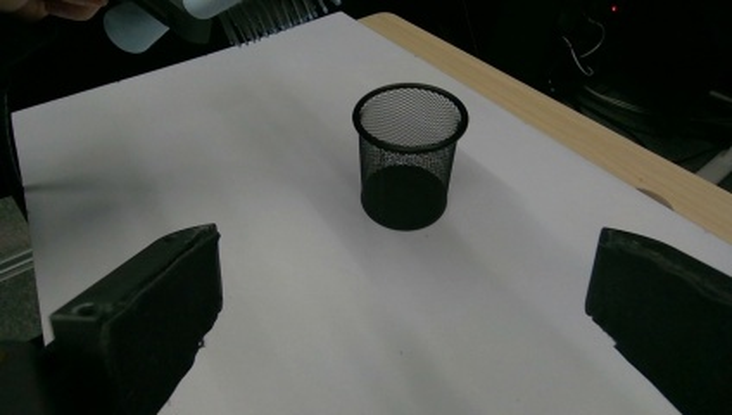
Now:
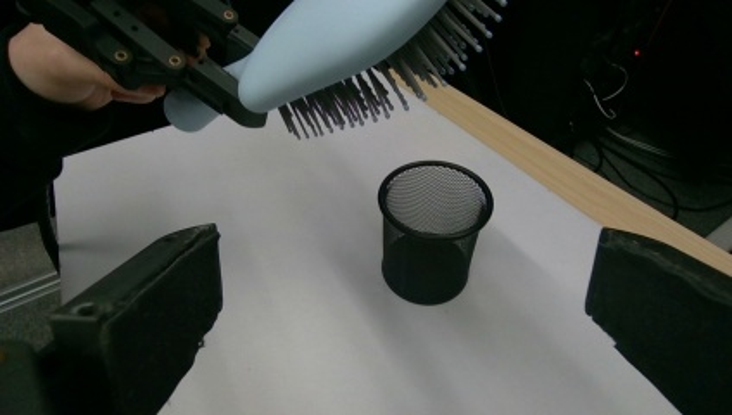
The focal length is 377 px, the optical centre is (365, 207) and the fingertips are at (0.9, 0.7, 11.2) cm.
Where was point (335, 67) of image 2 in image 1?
out of view
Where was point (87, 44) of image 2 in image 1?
out of view
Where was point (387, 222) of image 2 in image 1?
[363, 142]
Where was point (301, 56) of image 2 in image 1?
out of view
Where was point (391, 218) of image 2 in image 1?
[366, 135]
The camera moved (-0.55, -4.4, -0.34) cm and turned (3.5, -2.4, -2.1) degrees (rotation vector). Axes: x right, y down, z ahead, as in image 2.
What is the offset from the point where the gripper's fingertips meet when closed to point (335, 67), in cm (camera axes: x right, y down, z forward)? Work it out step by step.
Same point in image 1: out of view, so can't triangulate
Estimated depth: about 13.7 cm
Right of the camera = (x - centre x) * depth / focal length = (335 - 365) * 13.7 / 377 = -1.1 cm
Down from the camera = (y - centre y) * depth / focal length = (67 - 207) * 13.7 / 377 = -5.1 cm
Offset = (right, down, depth) - fingertips = (-1.1, -5.1, 13.7) - (0.9, 0.7, 11.2) = (-2.0, -5.8, 2.5) cm
Between the fingers? no
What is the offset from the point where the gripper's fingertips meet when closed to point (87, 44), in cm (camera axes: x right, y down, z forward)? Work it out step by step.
Same point in image 1: out of view, so can't triangulate
Estimated depth: about 17.3 cm
Right of the camera: about -12.9 cm
Down from the camera: about -7.6 cm
Offset = (right, down, depth) - fingertips = (-12.9, -7.6, 17.3) - (0.9, 0.7, 11.2) = (-13.8, -8.3, 6.1) cm
Between the fingers? no
